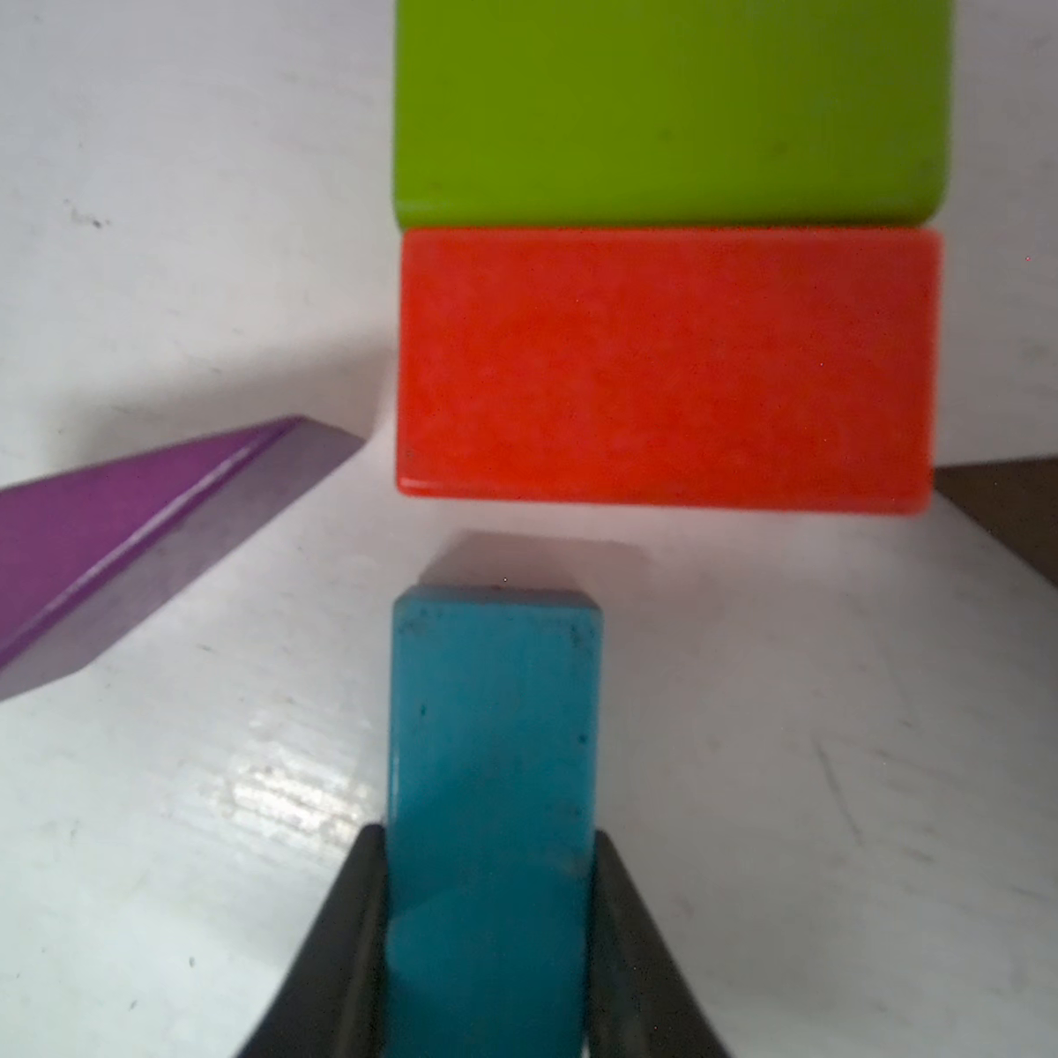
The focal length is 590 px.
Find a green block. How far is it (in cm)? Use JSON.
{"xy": [667, 108], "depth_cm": 6.6}
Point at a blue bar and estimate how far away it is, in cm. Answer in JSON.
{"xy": [495, 714], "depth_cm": 8.1}
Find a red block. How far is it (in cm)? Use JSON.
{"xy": [663, 365], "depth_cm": 6.7}
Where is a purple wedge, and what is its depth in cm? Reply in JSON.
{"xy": [65, 569], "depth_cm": 7.5}
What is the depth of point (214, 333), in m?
0.098
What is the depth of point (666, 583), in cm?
9.7
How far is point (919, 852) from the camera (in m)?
0.095
